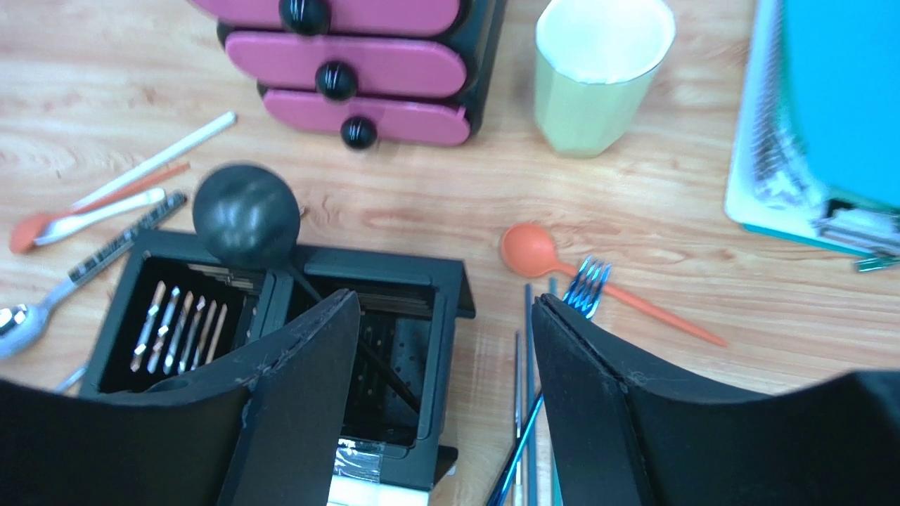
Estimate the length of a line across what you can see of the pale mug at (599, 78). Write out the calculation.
Actual size: about 7.4 cm
Edge pixels: (535, 78), (652, 78)
Apparent size = 652 - 535 = 117 px
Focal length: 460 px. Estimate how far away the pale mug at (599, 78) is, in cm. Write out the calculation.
Distance from the camera = focal length * actual size / apparent size = 460 * 7.4 / 117 = 29.1 cm
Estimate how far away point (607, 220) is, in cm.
36.5
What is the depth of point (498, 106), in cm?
41.2
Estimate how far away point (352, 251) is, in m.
0.237
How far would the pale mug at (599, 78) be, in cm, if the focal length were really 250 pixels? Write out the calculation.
Distance from the camera = focal length * actual size / apparent size = 250 * 7.4 / 117 = 15.8 cm
